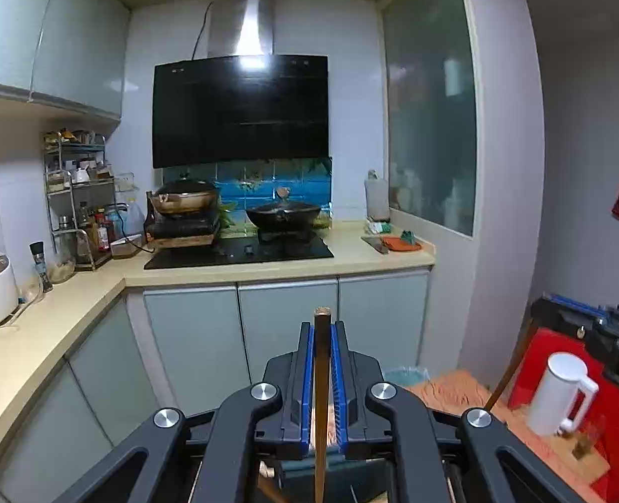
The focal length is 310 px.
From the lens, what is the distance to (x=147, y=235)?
1.423 meters

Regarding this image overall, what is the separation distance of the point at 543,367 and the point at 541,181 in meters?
0.648

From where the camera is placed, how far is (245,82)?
1.270m

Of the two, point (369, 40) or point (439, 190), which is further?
point (369, 40)

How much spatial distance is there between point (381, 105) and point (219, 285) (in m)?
1.245

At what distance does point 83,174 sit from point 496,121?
159.3cm

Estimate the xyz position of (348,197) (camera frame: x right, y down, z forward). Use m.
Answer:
(0.208, -0.292, 1.627)

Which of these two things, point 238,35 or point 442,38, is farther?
point 238,35

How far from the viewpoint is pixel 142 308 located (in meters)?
1.038

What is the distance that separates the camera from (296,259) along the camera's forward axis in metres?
1.166

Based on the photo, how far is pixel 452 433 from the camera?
63mm

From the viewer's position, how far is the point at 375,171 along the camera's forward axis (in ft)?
5.276

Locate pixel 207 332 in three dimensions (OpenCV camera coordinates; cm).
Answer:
(-39.2, 30.8, 110.2)

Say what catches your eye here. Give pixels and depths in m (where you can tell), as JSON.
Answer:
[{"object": "brown chopstick", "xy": [319, 425]}, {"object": "L-shaped counter", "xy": [19, 350]}, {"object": "red chair", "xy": [618, 405]}, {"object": "dark utensil holder", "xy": [332, 499], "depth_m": 0.274}, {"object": "white jug", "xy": [557, 395], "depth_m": 0.560}]

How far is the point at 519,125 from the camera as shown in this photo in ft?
2.562

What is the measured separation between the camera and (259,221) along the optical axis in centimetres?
123.9

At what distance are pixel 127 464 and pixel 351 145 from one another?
5.395 ft

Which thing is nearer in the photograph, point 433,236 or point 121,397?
point 121,397
